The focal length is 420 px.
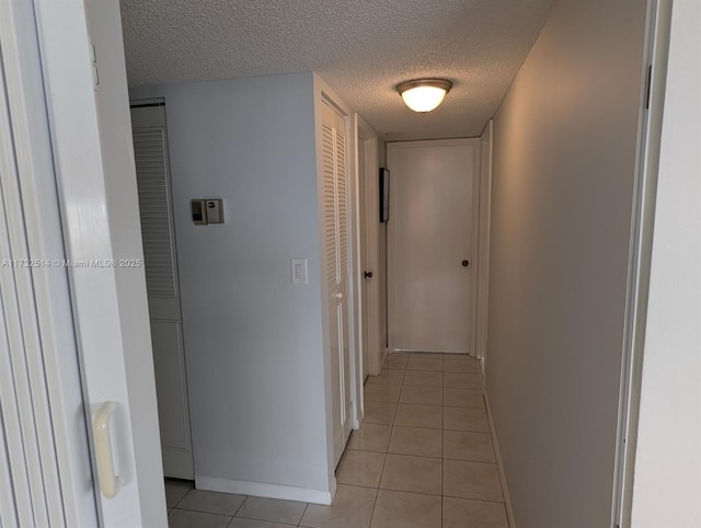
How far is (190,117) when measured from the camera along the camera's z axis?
2.07 m

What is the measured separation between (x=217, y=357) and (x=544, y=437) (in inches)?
62.3

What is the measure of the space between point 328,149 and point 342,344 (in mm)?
1165

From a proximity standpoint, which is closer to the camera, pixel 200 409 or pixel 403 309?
pixel 200 409

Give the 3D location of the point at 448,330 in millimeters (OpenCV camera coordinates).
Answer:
(996, 673, 4230)

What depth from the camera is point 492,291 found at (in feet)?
9.55

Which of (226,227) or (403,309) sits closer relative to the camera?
(226,227)

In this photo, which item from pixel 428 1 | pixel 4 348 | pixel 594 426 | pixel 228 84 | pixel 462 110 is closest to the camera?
pixel 4 348

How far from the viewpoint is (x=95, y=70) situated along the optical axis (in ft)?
2.07

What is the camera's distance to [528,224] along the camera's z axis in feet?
5.62

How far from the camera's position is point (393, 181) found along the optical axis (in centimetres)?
411

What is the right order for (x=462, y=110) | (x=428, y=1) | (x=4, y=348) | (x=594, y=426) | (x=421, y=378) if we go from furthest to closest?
(x=421, y=378)
(x=462, y=110)
(x=428, y=1)
(x=594, y=426)
(x=4, y=348)

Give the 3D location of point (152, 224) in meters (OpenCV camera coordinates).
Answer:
(-1.04, -0.21, 2.20)

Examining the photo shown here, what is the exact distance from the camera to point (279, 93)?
196 centimetres

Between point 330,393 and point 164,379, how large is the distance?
933 millimetres

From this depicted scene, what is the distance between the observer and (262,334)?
2.13 m

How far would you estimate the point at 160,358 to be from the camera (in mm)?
2303

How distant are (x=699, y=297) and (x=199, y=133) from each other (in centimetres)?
204

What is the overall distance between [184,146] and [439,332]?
3.06 meters

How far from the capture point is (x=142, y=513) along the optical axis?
0.73m

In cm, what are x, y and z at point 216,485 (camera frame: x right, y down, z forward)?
(-74, 122, 230)

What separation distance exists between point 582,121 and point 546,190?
41 centimetres

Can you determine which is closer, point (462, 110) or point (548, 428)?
point (548, 428)
